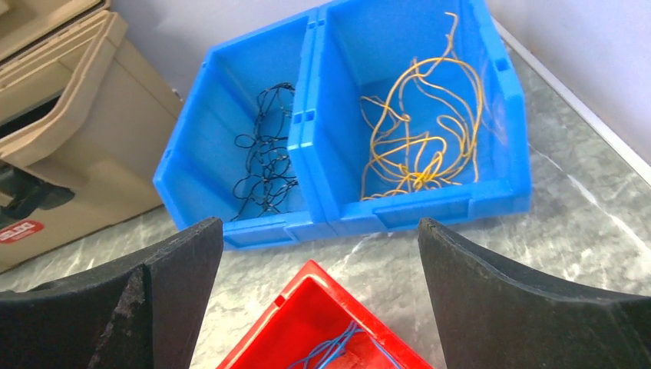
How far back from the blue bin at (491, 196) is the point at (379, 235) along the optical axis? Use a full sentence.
The offset in depth of the point at (379, 235) relative to the blue bin at (491, 196) is 3.0 inches.
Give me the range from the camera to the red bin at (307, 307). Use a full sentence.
The red bin at (307, 307) appears at a camera distance of 9.4 inches.
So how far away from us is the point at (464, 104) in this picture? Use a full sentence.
The point at (464, 104) sits 13.7 inches from the camera.
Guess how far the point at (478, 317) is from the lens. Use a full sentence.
In this image, the depth of the point at (478, 317) is roughly 3.4 inches.
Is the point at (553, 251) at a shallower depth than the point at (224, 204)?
yep
